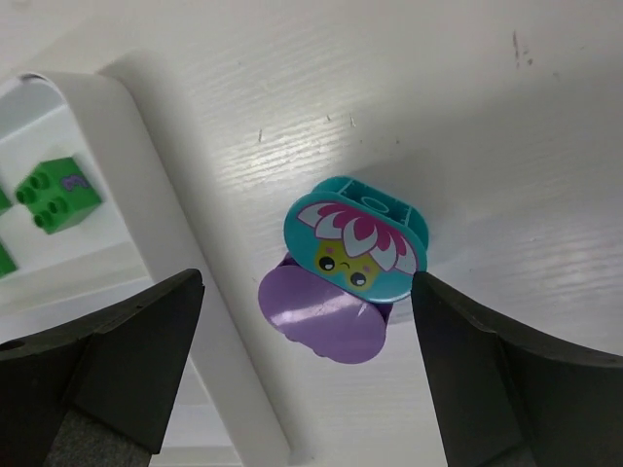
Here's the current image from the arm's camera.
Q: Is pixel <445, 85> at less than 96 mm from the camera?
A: Nope.
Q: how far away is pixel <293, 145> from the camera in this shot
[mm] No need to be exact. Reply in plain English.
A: Roughly 184 mm.
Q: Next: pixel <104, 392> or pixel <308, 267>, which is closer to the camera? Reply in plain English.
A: Pixel <104, 392>, I think.
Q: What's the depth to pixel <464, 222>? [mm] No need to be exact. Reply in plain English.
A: It's about 173 mm away.
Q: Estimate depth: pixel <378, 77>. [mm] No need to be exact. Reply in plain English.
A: Depth: 163 mm.
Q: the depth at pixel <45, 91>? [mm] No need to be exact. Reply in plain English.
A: I'd say 186 mm.
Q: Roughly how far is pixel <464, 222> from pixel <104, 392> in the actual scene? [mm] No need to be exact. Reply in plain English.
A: Looks like 149 mm.
